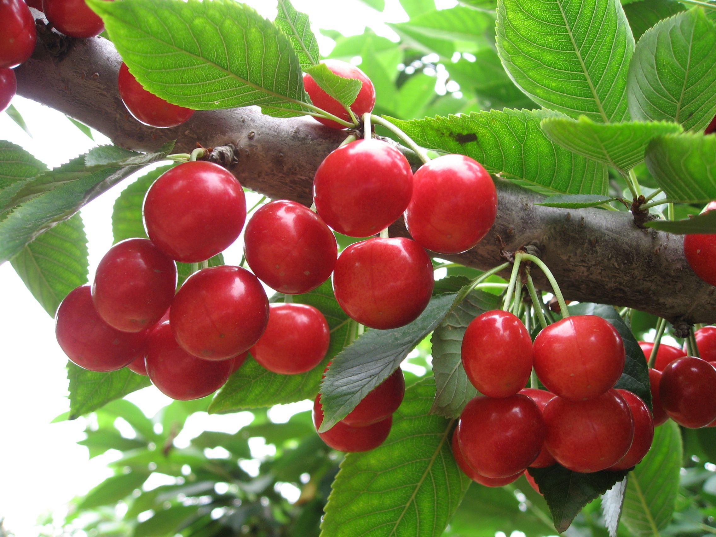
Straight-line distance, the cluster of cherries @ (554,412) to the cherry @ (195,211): 10 cm.
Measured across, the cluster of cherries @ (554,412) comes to 4 cm.
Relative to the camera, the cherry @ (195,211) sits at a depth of 19 cm.
